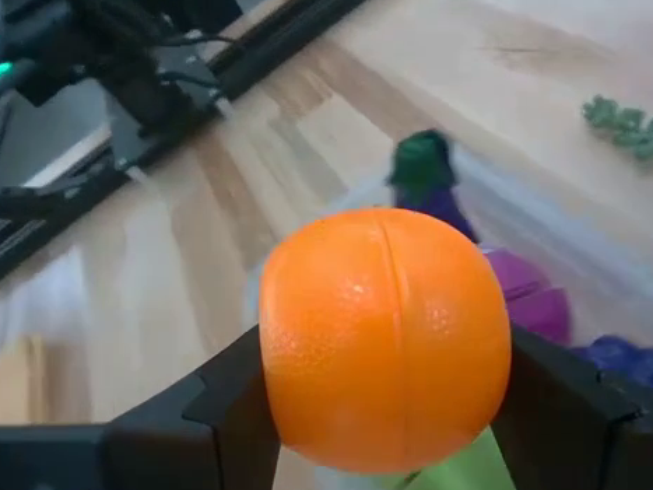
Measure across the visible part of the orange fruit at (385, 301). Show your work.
Real size ≈ 4.8 cm
Edges: (385, 207), (385, 473)
Apparent size = 473 − 207 = 266 px
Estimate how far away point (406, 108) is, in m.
0.32
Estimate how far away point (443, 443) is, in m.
0.08
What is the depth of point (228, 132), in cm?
41.9
